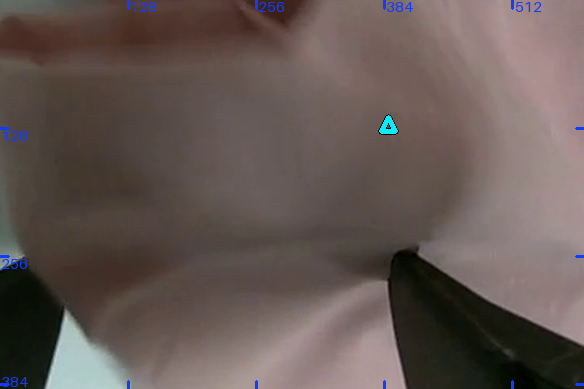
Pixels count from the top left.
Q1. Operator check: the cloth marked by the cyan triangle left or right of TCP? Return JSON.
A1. {"estimate": "right"}

